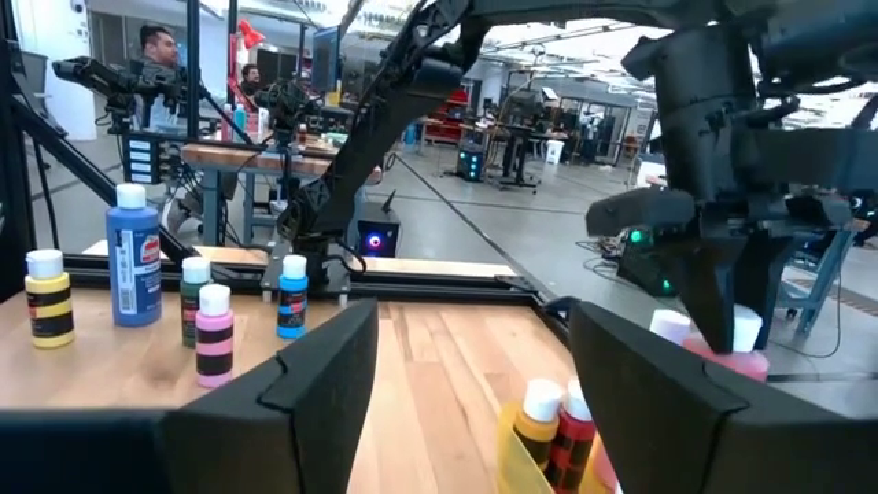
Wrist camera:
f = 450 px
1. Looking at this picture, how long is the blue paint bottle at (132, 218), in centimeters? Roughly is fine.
Around 17 cm, longest side.
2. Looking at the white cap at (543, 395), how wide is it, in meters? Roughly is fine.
About 0.03 m, judging by the image.
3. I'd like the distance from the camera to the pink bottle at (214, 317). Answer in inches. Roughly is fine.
The depth is 17 in.
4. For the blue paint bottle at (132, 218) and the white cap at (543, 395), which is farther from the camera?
I'd go with the blue paint bottle.
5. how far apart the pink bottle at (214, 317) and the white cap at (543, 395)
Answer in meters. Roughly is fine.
The distance is about 0.31 m.
